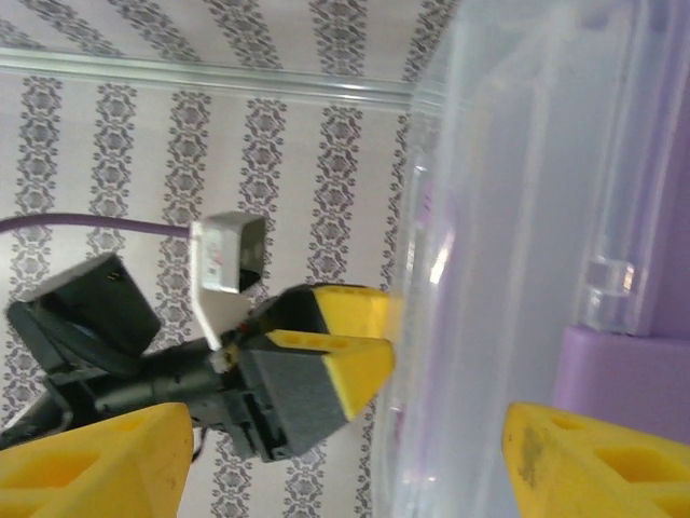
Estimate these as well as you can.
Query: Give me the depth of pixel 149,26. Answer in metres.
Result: 0.597m
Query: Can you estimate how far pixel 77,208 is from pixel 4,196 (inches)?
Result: 5.3in
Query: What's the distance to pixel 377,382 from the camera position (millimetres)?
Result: 205mm
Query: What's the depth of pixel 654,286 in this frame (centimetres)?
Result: 11.2cm
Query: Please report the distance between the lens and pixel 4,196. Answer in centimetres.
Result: 75.8cm
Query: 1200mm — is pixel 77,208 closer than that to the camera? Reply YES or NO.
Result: YES
